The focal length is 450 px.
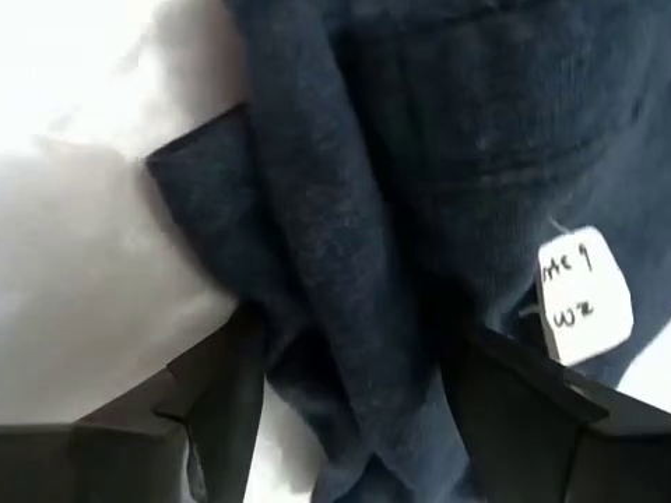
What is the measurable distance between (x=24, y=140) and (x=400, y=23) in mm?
75

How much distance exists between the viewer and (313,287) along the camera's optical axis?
3.80 inches

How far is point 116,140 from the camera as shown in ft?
0.274

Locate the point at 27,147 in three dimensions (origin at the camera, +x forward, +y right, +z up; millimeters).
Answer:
(76, -54, 18)

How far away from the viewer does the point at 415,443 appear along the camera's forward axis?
0.109 metres

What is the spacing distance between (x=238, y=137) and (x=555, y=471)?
3.12 inches

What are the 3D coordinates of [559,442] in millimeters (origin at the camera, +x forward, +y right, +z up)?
(63, 30, -26)

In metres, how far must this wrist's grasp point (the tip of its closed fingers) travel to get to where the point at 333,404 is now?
0.018

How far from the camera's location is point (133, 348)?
9.0cm

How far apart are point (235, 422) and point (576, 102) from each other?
95 mm

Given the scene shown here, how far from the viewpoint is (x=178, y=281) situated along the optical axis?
0.307 ft

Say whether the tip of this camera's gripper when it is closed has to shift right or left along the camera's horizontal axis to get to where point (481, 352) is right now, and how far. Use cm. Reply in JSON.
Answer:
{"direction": "right", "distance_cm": 2.3}

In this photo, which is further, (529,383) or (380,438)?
(380,438)

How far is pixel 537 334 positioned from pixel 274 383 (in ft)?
0.232

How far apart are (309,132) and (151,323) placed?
2.00 inches

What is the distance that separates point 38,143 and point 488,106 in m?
0.087

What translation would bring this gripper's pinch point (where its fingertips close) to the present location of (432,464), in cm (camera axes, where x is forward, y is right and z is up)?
(0.5, 2.1, -3.4)

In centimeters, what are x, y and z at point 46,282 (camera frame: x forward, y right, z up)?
(7.9, -5.3, -0.6)

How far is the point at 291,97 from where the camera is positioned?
0.088 m

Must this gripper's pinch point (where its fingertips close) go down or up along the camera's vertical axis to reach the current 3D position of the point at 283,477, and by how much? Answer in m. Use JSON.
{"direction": "down", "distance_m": 0.041}

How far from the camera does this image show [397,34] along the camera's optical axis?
0.094 metres

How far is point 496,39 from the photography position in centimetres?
9.4

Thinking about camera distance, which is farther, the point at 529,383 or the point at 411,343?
the point at 411,343

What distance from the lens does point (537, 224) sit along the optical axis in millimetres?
105
